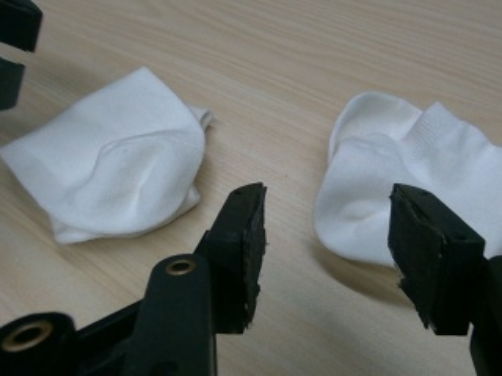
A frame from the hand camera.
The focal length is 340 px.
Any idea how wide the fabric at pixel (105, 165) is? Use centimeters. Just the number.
8.9
